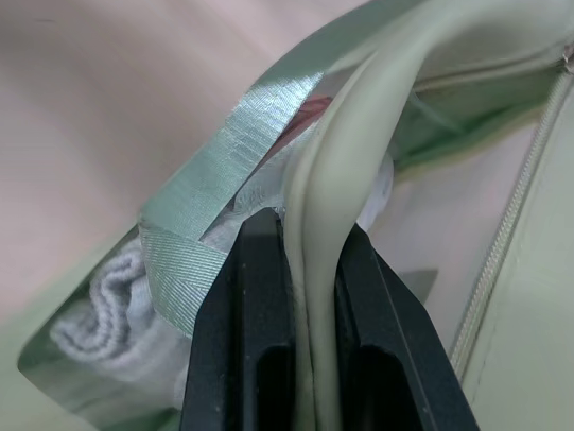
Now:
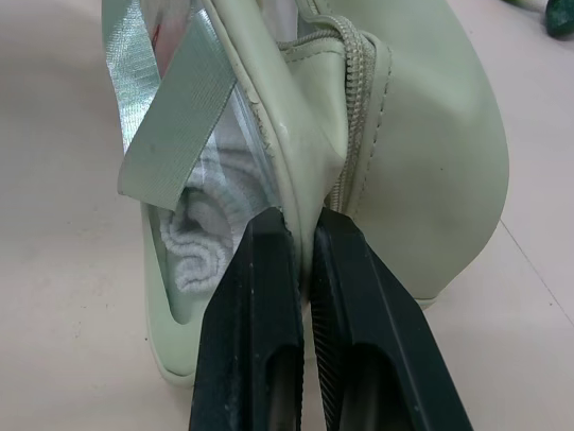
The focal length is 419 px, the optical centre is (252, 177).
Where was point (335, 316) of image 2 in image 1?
on the gripper
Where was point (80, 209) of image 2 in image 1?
[87, 204]
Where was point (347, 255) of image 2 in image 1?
on the gripper
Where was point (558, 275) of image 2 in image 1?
out of view
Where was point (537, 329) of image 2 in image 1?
out of view
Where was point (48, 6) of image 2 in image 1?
out of view
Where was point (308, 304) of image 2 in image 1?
on the gripper
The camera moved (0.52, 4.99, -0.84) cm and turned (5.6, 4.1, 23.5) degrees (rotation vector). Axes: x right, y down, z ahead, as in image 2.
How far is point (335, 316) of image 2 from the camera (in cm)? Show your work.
Match in image 1: it moves with the camera, so can't triangulate
Depth by eye ~ 6.4 cm
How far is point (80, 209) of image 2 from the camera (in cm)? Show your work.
Match in image 1: (87, 204)
Lens distortion: small
With the camera's turn undone = (87, 204) rotated by (-5.6, -4.1, -23.5) degrees = (83, 319)
Shift in y = 319 - 209 = 110 px
Pixels from centre = 319 - 177 = 142 px
Depth = (focal length * move down - pixels from centre * move ahead) / shift = (419 * 4.99 - 142 * (-0.84)) / 110 = (2090.81 - (-119.28)) / 110 = 2210.09 / 110 = 20.1 cm
